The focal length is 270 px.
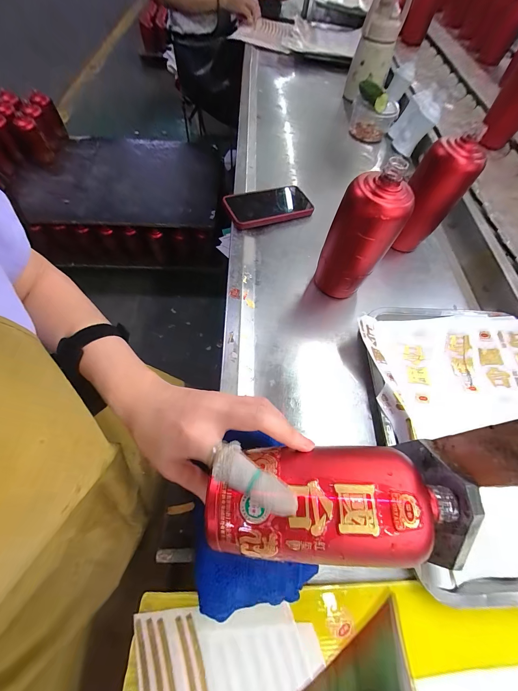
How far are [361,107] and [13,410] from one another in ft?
3.147

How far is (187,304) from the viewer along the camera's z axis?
4.057 ft

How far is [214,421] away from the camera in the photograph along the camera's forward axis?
0.729ft

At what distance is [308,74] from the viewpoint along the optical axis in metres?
0.885

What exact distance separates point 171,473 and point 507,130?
1.035 meters

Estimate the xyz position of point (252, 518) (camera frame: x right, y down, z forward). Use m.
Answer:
(-0.005, 0.125, 0.196)

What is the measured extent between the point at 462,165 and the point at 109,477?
0.605m

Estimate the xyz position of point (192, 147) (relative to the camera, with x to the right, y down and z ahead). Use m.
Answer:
(-0.293, -0.874, 1.207)

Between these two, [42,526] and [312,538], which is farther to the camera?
[312,538]

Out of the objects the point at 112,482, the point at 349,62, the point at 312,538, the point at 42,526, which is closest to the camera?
the point at 42,526

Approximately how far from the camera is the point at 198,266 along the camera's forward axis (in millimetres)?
1181

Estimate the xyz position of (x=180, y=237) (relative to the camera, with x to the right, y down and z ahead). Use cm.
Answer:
(-31.6, -43.5, 109.9)

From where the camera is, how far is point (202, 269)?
1186 millimetres

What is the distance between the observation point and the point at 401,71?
0.820 m

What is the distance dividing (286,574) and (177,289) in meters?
1.188

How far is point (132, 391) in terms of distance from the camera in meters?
0.257

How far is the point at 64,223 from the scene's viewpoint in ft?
3.564

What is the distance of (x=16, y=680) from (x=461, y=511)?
435mm

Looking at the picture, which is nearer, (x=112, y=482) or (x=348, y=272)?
(x=112, y=482)

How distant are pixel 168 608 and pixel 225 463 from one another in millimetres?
175

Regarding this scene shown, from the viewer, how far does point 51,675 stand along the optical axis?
293mm

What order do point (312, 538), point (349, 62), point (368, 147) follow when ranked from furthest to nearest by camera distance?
point (349, 62)
point (368, 147)
point (312, 538)
